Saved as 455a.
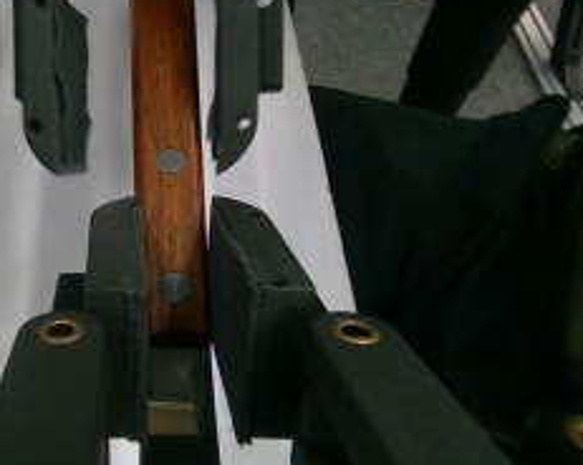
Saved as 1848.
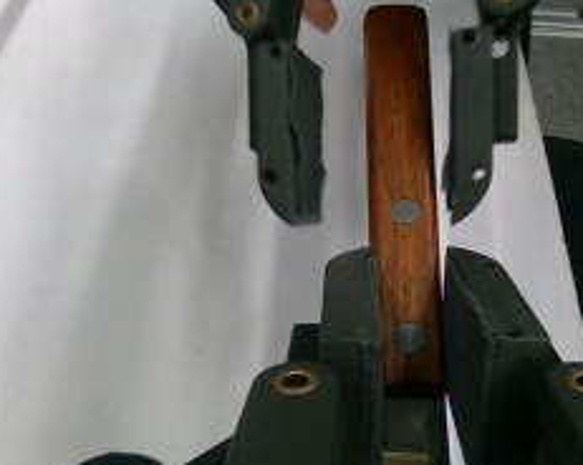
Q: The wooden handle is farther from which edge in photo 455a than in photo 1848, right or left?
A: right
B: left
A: A
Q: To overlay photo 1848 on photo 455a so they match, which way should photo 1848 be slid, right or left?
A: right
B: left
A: B
